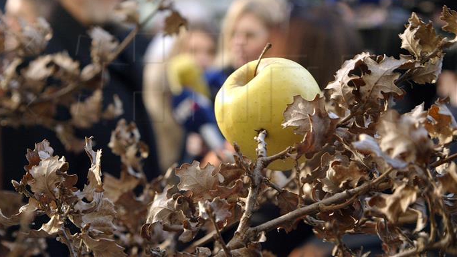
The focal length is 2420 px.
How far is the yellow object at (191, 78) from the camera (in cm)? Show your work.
Endpoints: (179, 54), (179, 93)
Real size ≈ 7.2 cm
Apparent size = 93 - 54 = 39 px
Distance from the camera = focal length * real size / apparent size = 2420 * 7.2 / 39 = 446.8 cm
